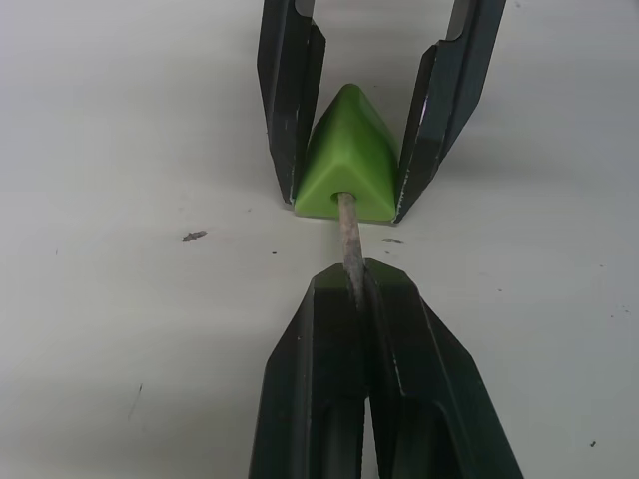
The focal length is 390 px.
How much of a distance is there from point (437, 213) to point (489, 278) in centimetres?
2.6

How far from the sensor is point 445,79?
0.10 metres

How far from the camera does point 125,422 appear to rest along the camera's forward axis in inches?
3.97

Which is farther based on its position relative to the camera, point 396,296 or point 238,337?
point 238,337

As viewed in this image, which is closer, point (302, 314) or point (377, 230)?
point (302, 314)

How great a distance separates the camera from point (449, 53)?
3.81 inches

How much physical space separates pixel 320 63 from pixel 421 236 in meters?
0.06

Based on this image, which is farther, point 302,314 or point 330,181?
point 330,181

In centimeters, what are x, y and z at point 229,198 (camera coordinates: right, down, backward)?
(-3.0, -1.3, -13.1)

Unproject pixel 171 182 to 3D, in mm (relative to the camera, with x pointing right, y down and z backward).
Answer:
(-51, -19, -134)

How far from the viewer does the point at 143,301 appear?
11.5cm

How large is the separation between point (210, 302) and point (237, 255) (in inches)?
0.65

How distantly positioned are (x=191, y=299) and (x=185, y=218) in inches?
1.12

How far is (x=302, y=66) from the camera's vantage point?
10.2cm

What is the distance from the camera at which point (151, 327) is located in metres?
0.11

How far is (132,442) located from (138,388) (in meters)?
0.01

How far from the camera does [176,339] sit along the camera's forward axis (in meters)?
0.11

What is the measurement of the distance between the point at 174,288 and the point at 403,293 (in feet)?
0.24

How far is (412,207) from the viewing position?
0.425 feet

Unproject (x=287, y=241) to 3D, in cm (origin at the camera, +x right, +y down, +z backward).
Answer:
(-1.0, 0.1, -12.3)

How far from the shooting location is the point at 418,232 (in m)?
0.12
